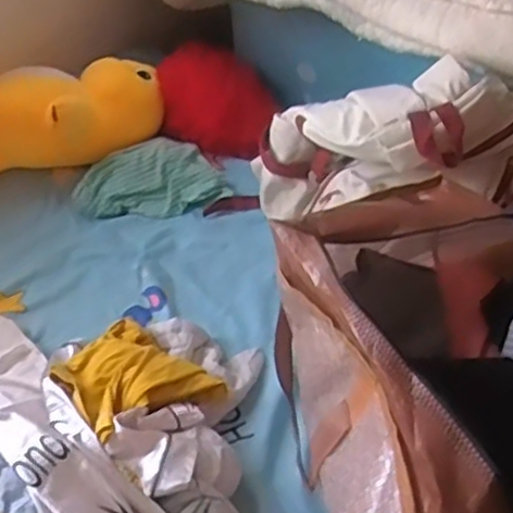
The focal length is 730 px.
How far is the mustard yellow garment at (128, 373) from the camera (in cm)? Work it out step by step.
Endpoints: (99, 441), (205, 369)
Actual size ≈ 15.8 cm
Size in pixels = sqrt((205 - 99)^2 + (441 - 369)^2) = 128 px
Distance from the camera = focal length * actual size / size in pixels = 730 * 15.8 / 128 = 90.1 cm
